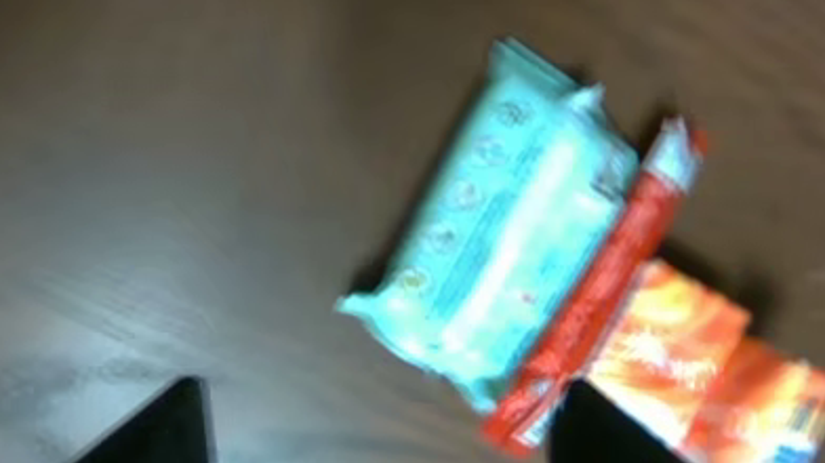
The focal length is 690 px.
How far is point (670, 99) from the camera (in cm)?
29.0
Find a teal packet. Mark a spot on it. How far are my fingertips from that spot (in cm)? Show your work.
Where the fingertips would meet: at (367, 415), depth: about 9.5 cm
Teal packet: at (527, 192), depth: about 25.9 cm
Ahead = object depth - fingertip depth = 25.9 - 9.5 = 16.4 cm
Right of the fingertips: about 5.8 cm
Down from the fingertips: about -2.7 cm
Straight-line distance = sqrt(ahead^2 + right^2 + down^2) = sqrt(16.4^2 + 5.8^2 + (-2.7)^2) = 17.6 cm
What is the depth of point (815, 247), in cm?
30.4
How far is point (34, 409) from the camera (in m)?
0.261
